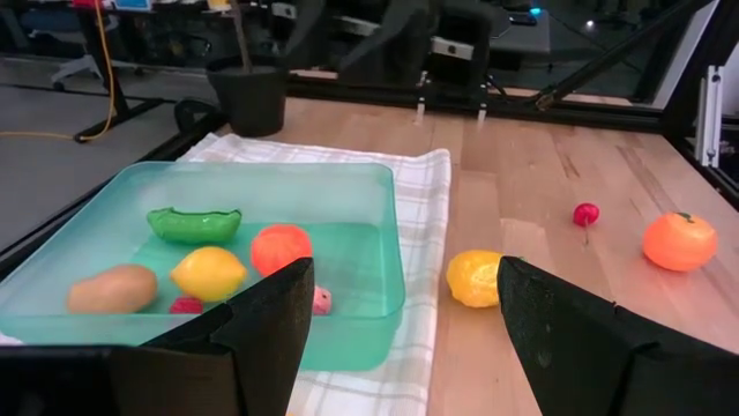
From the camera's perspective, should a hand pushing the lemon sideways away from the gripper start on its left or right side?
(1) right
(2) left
1
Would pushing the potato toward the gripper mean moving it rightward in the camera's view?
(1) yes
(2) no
1
